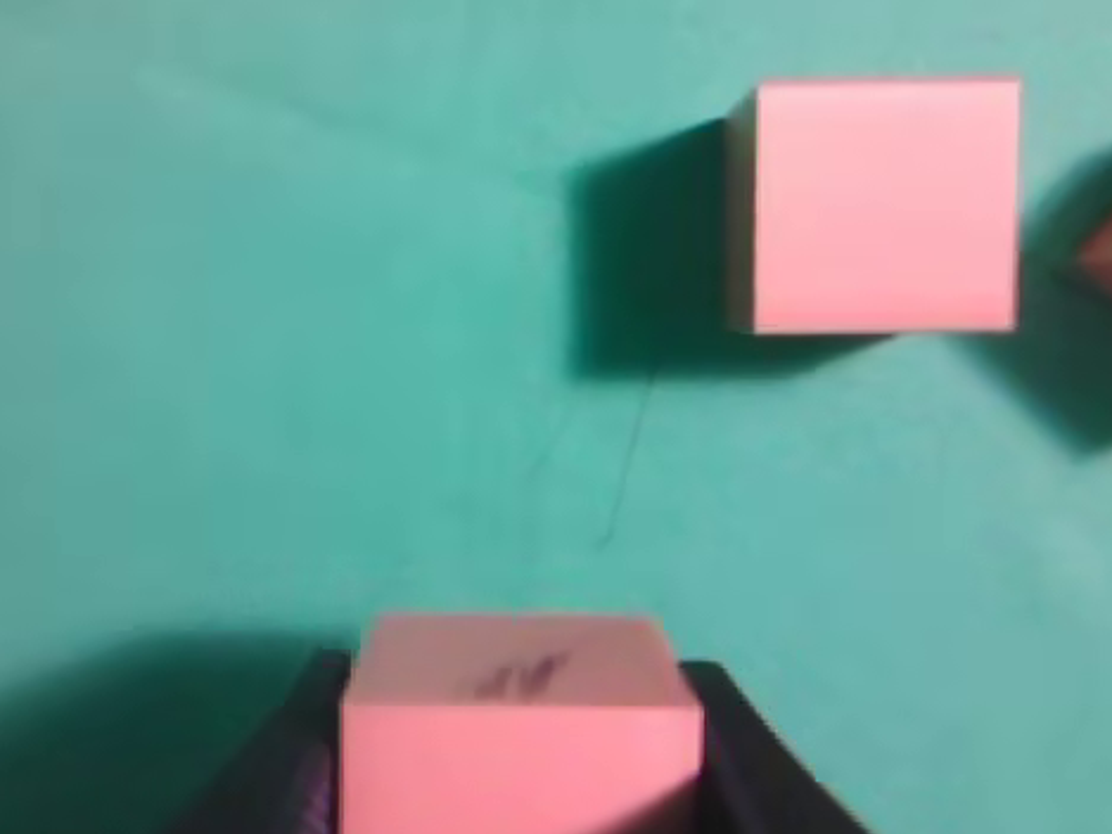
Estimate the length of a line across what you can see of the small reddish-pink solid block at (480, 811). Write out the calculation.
Actual size: about 3.0 cm
Edges: (340, 811), (691, 811)
Apparent size = 691 - 340 = 351 px
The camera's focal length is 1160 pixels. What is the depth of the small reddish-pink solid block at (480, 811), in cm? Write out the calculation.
Distance from the camera = focal length * actual size / apparent size = 1160 * 3.0 / 351 = 9.9 cm
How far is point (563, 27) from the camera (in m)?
0.173
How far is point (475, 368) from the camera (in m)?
0.177
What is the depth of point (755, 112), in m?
0.146
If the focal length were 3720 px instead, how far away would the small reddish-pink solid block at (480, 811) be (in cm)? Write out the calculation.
Distance from the camera = focal length * actual size / apparent size = 3720 * 3.0 / 351 = 31.8 cm
